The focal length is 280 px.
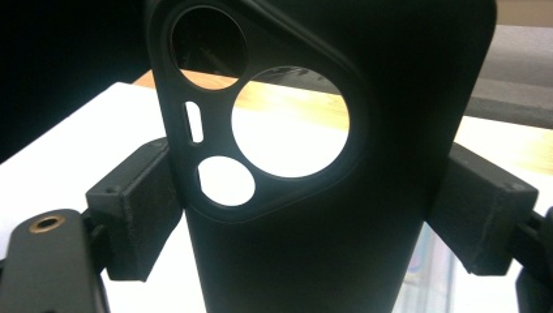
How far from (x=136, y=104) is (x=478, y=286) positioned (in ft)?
1.903

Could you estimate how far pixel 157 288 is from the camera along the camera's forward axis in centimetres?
29.0

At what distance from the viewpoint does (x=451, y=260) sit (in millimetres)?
252

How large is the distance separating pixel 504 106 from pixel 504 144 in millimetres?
1108

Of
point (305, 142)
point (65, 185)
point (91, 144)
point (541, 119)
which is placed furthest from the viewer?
point (541, 119)

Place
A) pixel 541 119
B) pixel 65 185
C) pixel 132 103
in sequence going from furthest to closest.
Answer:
pixel 541 119
pixel 132 103
pixel 65 185

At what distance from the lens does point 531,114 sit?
3.756 feet

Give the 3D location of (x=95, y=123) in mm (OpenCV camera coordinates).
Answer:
(-340, -65, 533)

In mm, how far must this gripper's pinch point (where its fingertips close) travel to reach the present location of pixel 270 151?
282

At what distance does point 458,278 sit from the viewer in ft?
0.793

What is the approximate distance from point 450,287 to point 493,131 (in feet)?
0.797

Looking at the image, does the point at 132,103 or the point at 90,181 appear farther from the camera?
the point at 132,103

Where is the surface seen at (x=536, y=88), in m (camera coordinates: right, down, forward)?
(1.149, -0.304, 1.236)

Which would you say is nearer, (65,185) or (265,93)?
(65,185)

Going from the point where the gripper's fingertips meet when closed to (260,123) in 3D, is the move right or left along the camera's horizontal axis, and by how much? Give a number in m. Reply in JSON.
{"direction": "left", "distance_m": 0.033}

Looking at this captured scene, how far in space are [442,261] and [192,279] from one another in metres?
0.241

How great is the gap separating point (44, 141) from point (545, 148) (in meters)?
0.783

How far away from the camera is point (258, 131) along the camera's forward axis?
43.0cm

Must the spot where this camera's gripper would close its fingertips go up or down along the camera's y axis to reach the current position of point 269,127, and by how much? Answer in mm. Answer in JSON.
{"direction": "up", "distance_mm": 54}

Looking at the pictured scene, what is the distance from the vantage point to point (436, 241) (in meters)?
0.265

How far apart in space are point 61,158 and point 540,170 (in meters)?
0.686

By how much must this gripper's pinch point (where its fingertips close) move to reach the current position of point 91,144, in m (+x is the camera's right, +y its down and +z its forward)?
(-0.328, -0.031, 0.377)

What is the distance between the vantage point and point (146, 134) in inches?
18.72

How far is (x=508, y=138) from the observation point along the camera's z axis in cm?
36.1

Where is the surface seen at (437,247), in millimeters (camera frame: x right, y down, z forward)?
(151, 84, 262)

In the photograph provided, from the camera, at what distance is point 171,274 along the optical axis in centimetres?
29.8
